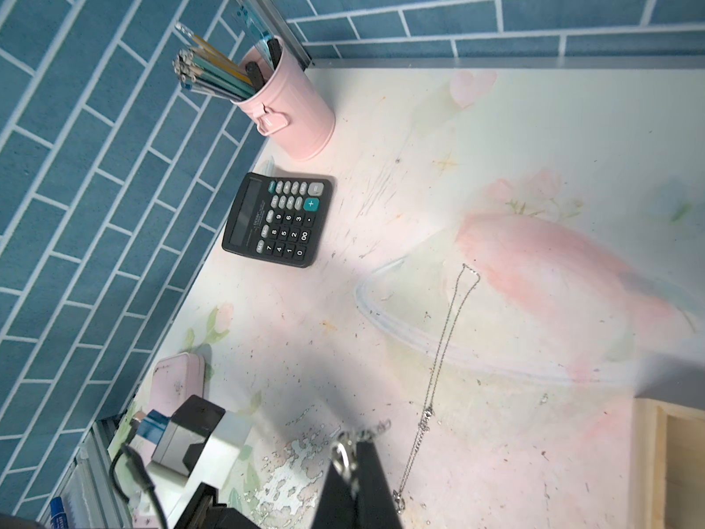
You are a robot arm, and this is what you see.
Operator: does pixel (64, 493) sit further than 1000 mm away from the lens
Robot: nope
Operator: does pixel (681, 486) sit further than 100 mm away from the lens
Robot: yep
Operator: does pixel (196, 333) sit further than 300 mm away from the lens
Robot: yep
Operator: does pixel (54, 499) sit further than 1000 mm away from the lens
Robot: nope
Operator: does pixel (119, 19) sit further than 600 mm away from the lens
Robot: nope
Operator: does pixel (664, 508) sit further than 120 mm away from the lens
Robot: yep
